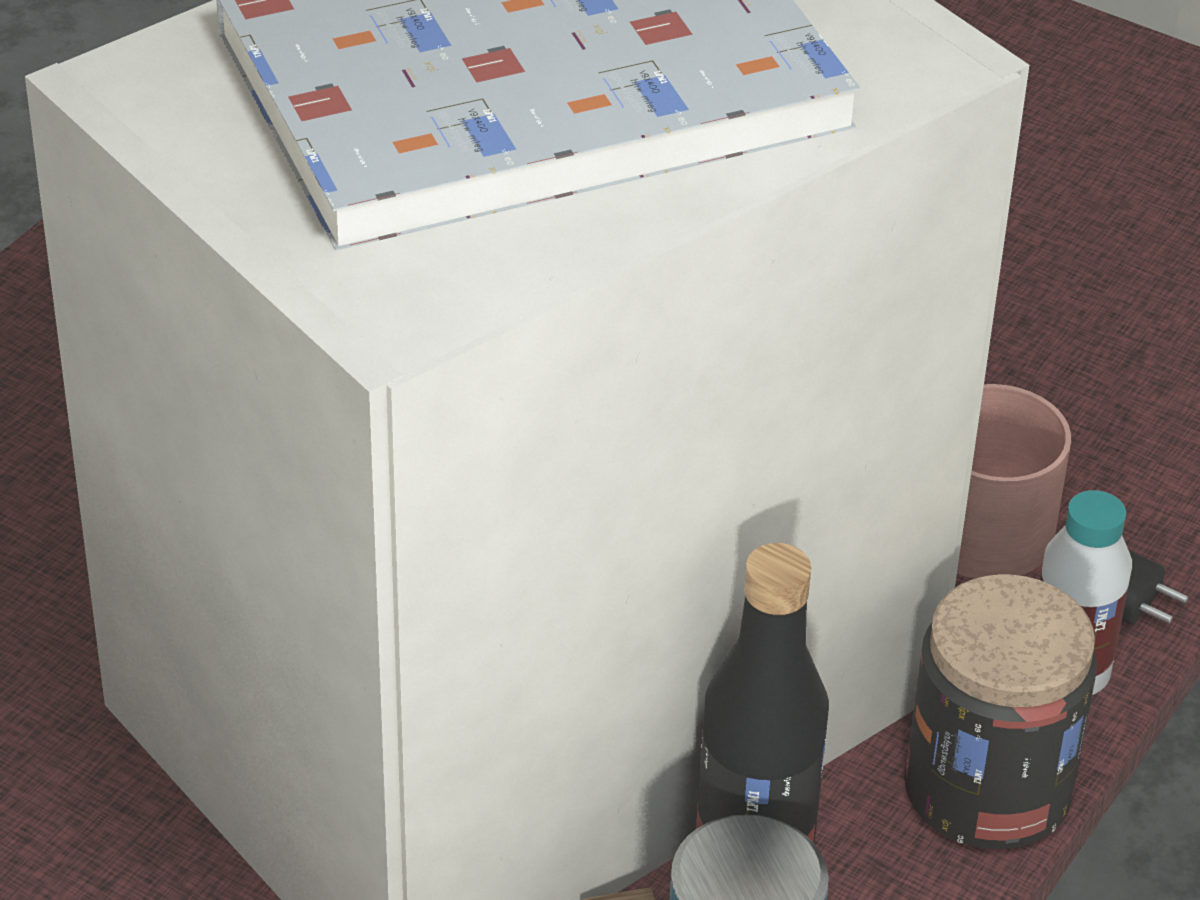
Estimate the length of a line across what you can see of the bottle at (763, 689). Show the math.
Real size ~ 5.7 cm
Endpoints: (709, 684), (827, 696)
Size in pixels = sqrt((827 - 709)**2 + (696 - 684)**2) = 119 px
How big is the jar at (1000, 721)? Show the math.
Real size ~ 14.3 cm
Endpoints: (982, 847), (1021, 576)
Size in pixels = sqrt((1021 - 982)**2 + (847 - 576)**2) = 274 px
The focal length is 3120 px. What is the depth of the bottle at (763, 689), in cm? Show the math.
Distance from the camera = focal length * real size / size in pixels = 3120 * 5.7 / 119 = 149.4 cm
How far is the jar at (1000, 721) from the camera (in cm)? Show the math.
Distance from the camera = focal length * real size / size in pixels = 3120 * 14.3 / 274 = 162.8 cm
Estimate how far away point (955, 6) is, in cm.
217.5
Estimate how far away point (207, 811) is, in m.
1.62
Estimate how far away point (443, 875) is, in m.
1.48
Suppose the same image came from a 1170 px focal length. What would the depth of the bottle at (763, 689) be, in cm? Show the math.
Distance from the camera = focal length * real size / size in pixels = 1170 * 5.7 / 119 = 56.0 cm
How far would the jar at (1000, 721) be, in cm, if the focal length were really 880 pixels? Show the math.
Distance from the camera = focal length * real size / size in pixels = 880 * 14.3 / 274 = 45.9 cm
